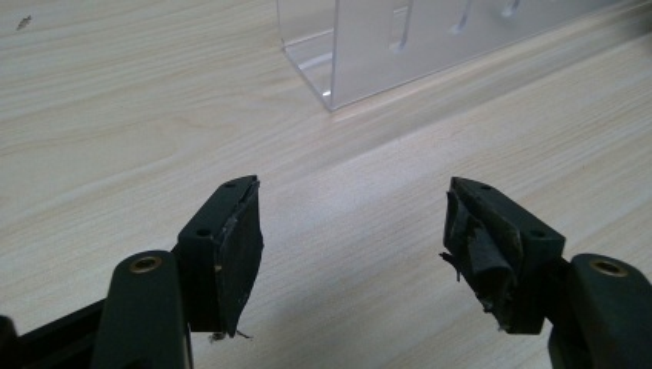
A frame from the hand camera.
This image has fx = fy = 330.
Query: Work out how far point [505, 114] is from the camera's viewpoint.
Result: 18.9 centimeters
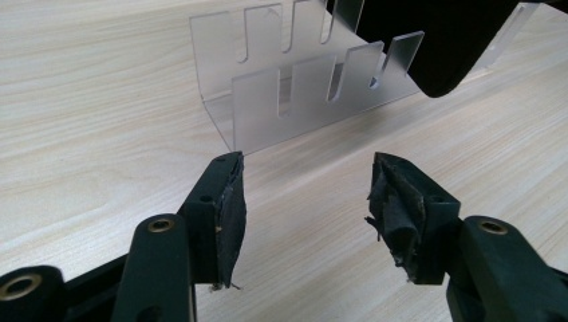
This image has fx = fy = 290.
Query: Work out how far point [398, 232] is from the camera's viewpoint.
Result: 8.2 centimeters
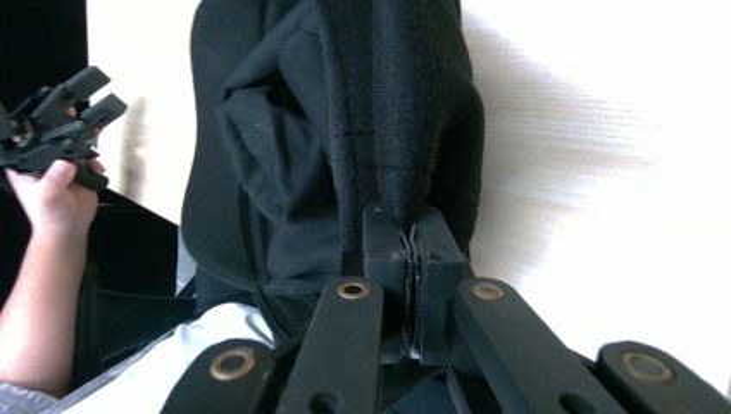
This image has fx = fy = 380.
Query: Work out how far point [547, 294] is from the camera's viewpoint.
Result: 19.0 centimeters
